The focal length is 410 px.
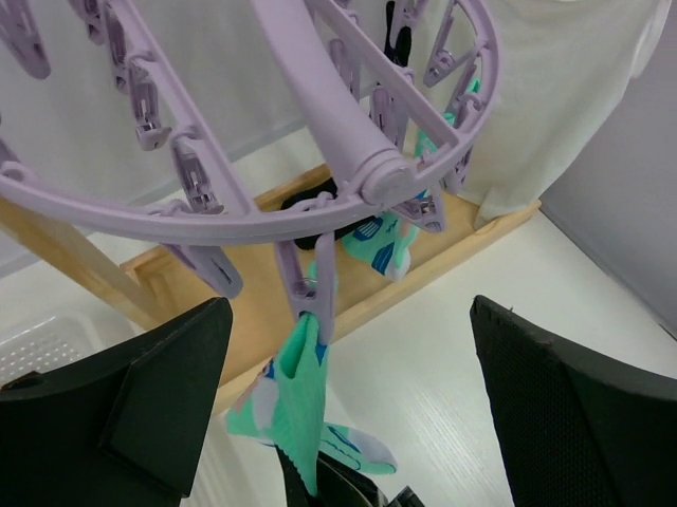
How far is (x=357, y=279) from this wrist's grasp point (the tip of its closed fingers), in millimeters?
458

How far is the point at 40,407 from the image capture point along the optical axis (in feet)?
0.20

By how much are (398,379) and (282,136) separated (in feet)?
1.51

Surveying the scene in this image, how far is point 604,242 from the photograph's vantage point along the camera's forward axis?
629 mm

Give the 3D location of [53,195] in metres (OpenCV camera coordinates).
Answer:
(-0.108, -0.022, 0.152)

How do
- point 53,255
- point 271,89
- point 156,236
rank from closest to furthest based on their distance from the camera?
point 156,236 < point 53,255 < point 271,89

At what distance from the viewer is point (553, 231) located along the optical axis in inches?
25.58

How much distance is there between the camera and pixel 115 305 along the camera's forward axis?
15.12 inches

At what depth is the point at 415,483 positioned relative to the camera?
1.614ft

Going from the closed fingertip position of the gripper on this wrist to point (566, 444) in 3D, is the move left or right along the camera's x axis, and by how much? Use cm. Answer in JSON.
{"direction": "right", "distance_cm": 4.4}

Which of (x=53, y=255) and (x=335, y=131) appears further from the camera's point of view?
(x=53, y=255)

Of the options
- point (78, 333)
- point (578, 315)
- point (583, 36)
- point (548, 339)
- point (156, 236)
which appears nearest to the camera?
point (548, 339)

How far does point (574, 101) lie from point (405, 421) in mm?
426

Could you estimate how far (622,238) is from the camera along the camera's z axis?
610 millimetres

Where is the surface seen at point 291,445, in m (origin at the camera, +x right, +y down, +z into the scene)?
(-0.033, 0.119, 0.257)

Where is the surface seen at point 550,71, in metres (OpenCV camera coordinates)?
(0.223, -0.198, 0.442)

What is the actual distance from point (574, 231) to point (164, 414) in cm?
69.0

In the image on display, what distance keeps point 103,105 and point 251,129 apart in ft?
0.79

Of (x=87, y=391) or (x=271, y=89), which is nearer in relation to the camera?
(x=87, y=391)

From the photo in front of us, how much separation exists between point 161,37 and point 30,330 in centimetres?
38.2

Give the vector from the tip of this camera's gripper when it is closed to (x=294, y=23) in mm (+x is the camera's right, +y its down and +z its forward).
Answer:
(-23, -122, 34)

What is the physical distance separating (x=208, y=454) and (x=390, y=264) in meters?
0.32

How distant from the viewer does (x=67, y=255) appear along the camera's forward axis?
30.1 centimetres

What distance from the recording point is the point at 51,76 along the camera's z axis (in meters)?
0.47

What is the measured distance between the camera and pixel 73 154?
554mm

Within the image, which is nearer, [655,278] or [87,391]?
[87,391]

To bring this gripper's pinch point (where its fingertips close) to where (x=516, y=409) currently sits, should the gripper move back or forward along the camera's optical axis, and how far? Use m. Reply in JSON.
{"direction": "back", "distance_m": 0.042}
